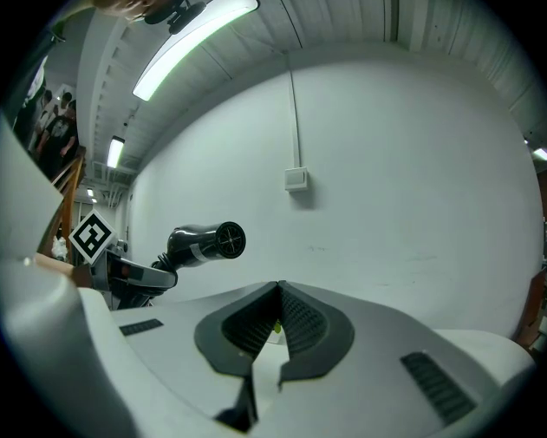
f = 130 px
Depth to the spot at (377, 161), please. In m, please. 0.389 metres
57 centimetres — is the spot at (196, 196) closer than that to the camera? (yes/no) No
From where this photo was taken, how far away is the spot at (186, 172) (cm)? 89.3 centimetres
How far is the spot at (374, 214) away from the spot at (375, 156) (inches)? 8.9 inches
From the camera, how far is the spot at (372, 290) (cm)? 36.5 centimetres
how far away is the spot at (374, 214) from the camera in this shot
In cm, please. 38.9 centimetres
